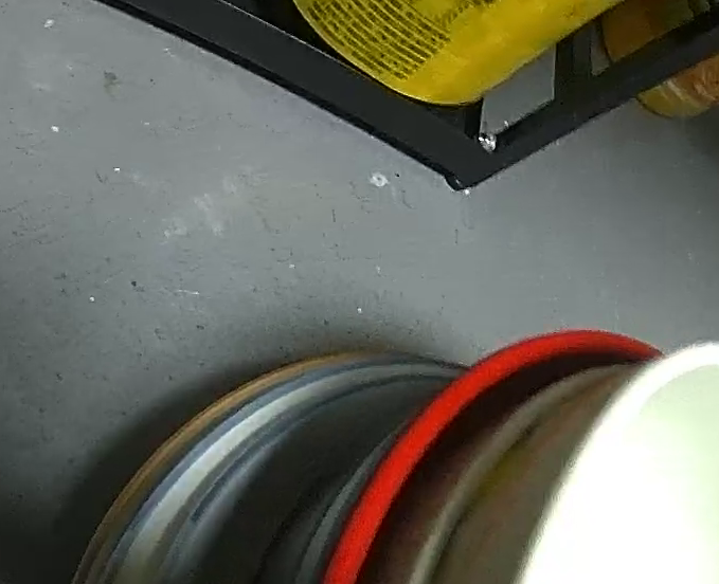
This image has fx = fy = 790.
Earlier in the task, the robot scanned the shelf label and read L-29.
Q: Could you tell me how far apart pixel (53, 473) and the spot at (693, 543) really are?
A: 16.8 cm
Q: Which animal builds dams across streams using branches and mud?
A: The beaver
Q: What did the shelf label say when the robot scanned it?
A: The shelf label said L-29.
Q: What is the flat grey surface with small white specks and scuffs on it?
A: Floor
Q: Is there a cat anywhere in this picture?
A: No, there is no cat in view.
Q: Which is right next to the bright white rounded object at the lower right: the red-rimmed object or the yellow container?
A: The red-rimmed object is right next to the bright white one.
